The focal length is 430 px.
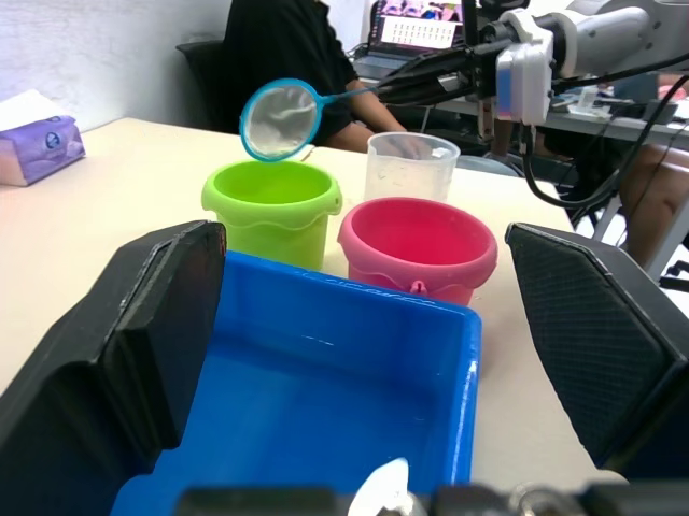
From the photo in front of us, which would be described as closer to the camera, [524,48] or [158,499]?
[158,499]

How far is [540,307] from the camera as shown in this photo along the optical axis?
0.279ft

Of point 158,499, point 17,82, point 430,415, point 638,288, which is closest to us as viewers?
point 638,288

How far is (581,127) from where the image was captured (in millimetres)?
1014

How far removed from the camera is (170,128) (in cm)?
74.0

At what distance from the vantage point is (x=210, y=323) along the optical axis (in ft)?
0.287

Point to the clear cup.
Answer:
(412,166)

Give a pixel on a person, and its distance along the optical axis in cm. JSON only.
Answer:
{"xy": [291, 42], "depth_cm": 91.9}

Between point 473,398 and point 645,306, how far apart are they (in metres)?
0.152

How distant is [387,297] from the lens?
10.02 inches

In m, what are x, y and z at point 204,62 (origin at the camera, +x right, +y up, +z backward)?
(-0.306, 0.421, -0.913)

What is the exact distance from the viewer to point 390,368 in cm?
27.3

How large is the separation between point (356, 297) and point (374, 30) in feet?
4.545

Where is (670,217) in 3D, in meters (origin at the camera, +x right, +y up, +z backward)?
(0.853, 0.102, -1.096)

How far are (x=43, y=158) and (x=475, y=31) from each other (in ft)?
1.749

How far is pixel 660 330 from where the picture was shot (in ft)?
0.188

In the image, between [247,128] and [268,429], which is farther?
[247,128]

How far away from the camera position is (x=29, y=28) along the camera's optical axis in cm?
60.6

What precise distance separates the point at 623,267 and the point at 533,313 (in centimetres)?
2.3
